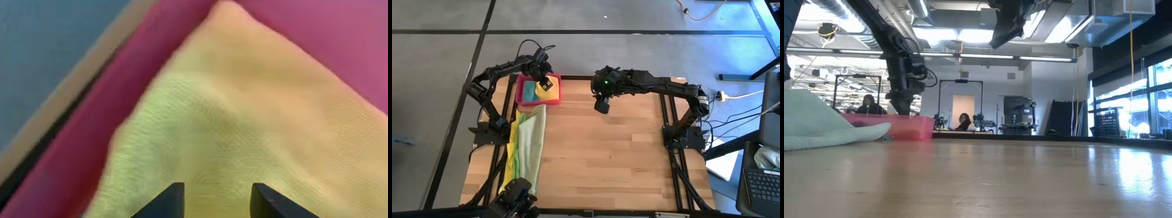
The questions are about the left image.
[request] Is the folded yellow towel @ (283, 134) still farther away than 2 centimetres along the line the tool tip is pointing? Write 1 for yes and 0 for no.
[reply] 1
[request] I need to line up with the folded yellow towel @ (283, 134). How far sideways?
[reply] My estimate is 3.1 centimetres right.
